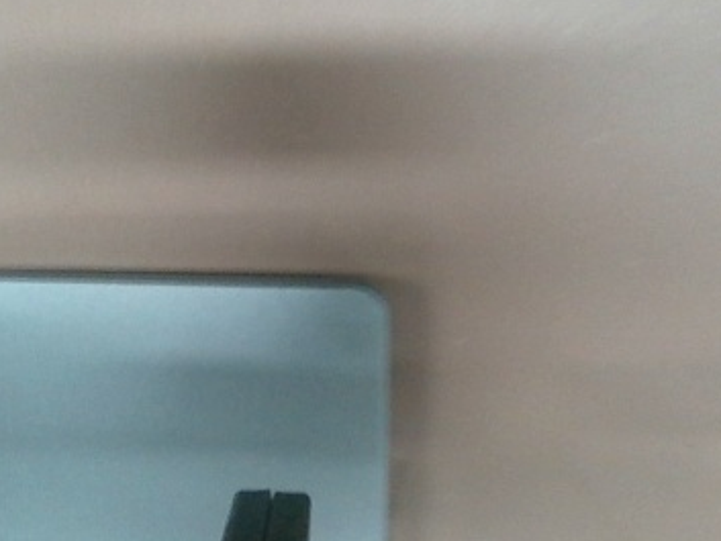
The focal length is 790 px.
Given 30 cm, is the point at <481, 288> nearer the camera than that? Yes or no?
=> Yes.
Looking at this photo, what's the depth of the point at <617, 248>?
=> 22.7 cm.
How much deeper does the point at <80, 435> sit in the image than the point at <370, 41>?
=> 3.4 cm.
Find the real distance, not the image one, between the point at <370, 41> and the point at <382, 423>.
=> 11.2 cm.
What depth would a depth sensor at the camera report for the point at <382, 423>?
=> 24.1 cm.
